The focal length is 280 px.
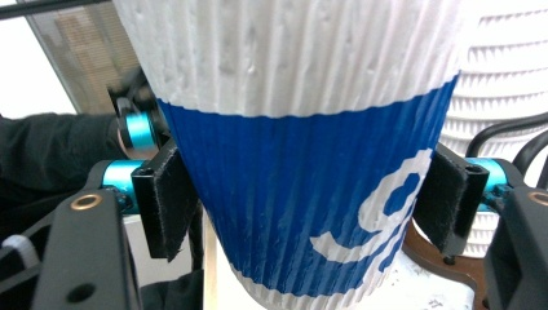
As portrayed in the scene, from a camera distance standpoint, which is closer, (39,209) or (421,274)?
(421,274)

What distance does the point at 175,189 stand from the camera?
0.263 ft

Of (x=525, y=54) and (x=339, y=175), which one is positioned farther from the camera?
(x=525, y=54)

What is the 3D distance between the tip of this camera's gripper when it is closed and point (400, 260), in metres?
0.185

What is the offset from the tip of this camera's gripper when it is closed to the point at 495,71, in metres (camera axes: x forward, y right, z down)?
(0.045, 0.117, -0.054)

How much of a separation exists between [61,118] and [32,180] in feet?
0.246

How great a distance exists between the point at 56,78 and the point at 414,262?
2598 mm

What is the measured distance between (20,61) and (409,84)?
267.0 centimetres

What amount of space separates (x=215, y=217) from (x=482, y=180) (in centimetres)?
7.1

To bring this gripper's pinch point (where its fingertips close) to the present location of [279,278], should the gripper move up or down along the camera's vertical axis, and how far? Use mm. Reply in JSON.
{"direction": "down", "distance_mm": 29}

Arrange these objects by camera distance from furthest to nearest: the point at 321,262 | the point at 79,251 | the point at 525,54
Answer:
1. the point at 525,54
2. the point at 321,262
3. the point at 79,251

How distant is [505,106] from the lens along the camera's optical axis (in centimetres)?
16.4

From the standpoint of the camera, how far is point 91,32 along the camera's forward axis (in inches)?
81.32

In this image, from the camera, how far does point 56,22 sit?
6.397 feet

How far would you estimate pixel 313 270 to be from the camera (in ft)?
0.251

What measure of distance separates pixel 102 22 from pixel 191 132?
257.0 cm

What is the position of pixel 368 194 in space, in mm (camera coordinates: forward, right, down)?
(62, 21, 9)

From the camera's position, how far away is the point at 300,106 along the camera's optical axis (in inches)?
1.93

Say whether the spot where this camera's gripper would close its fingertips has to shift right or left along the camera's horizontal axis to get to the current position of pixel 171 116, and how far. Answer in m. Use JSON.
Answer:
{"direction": "left", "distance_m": 0.032}

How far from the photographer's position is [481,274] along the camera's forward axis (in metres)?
0.208

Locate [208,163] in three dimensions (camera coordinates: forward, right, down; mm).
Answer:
(63, -15, 2)

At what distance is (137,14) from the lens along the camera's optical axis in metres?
0.050

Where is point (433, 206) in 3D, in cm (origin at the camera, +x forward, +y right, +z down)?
(8.3, 4.7, 1.5)

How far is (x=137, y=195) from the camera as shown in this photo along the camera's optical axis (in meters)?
0.073

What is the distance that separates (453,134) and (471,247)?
9.8cm

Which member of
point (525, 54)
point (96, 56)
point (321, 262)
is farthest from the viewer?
point (96, 56)
